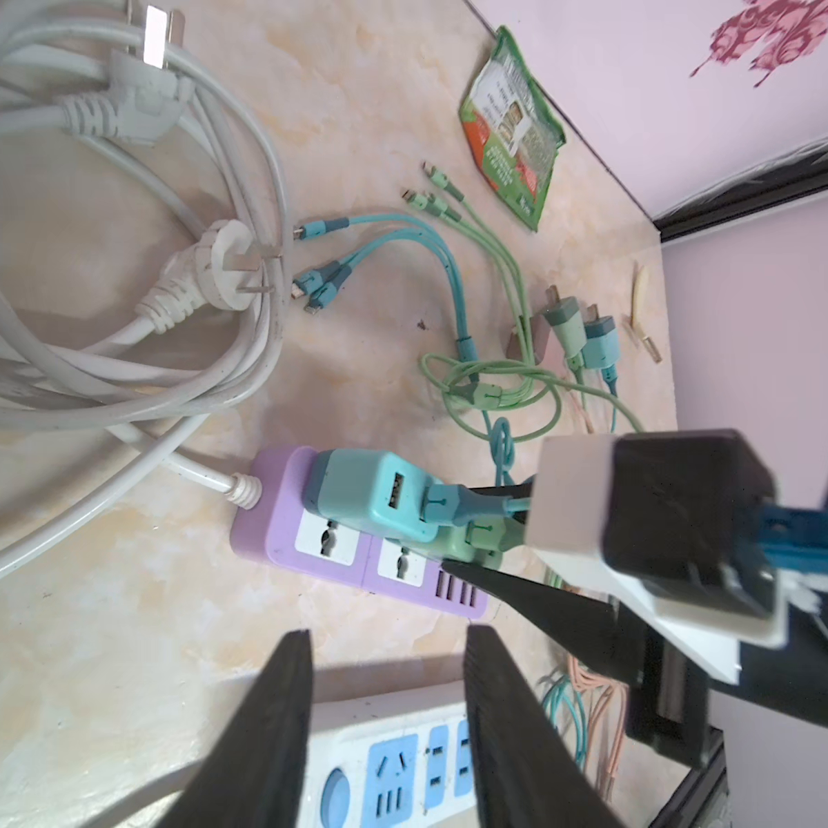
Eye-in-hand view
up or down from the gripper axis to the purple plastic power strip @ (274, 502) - down
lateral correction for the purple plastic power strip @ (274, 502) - left
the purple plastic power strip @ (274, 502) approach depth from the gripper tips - 3.6 in
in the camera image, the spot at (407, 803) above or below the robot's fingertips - below
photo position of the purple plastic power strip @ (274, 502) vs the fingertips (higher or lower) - higher
